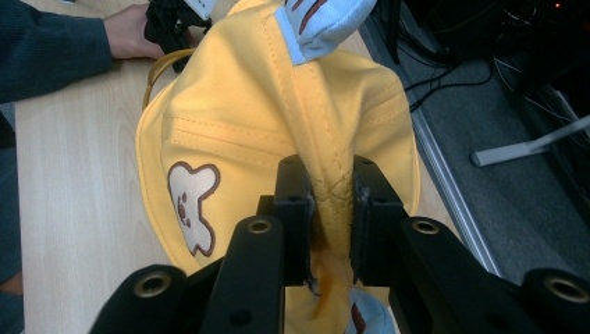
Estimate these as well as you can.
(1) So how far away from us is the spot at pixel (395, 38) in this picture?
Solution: 152.1 centimeters.
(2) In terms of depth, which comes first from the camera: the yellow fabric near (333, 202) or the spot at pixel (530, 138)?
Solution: The yellow fabric near (333, 202).
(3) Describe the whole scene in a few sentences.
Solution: A black two-jawed gripper is pinching part of a yellow fabric item with visible stitching, a white bear-like patch and light blue parts. The item rests on a pale wood-look table, and a person's hand and dark sleeve are at the upper left. To the right, black cables and a light-coloured metal leg can be seen over a dark grey floor.
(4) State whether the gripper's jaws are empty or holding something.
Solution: Holding yellow fabric
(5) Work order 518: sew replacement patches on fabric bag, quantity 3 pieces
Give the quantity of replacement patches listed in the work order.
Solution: 3 pieces
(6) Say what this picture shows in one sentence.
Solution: A black gripper holds a yellow fabric item decorated with a bear-like patch above a light wooden table.
